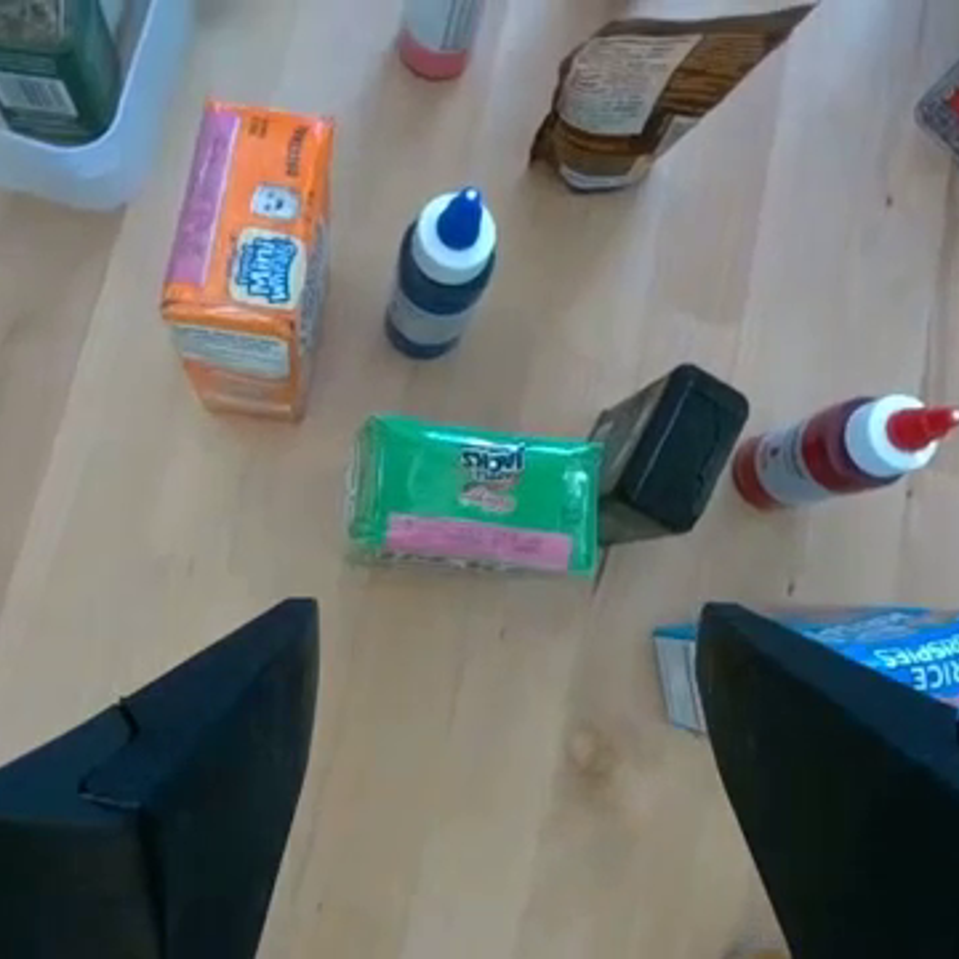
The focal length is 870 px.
1. Sliding the camera sideways to centre the red-capped bottle at column 864, row 440, which way should it move, left or right?
right
2. Is the red-capped bottle at column 864, row 440 neither right of the centre nor in the exact middle of the photo?
no
